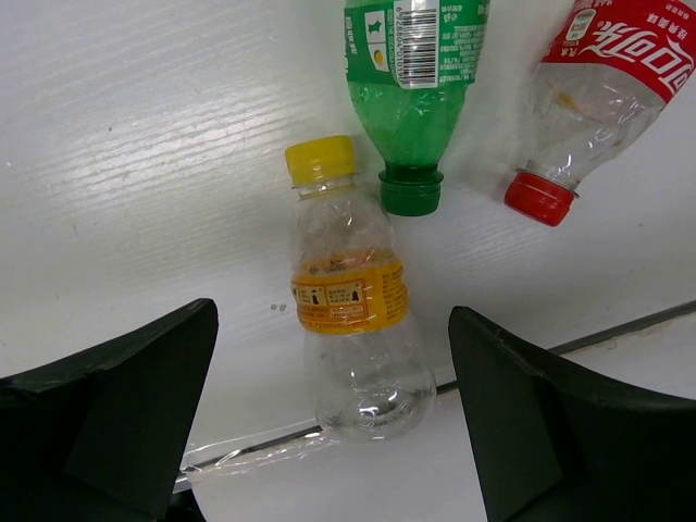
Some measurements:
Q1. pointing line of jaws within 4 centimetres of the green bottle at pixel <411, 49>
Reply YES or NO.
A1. NO

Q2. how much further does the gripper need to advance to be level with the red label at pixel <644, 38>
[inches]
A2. About 3.7 inches along the axis.

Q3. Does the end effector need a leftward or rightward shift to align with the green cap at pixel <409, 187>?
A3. Going by the photo, right.

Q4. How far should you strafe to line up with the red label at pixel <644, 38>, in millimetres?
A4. Looks like 122 millimetres to the right.

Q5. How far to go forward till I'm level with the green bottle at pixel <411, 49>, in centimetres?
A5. Close to 8.4 centimetres.

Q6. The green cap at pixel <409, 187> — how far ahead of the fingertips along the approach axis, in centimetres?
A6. About 7.7 centimetres.

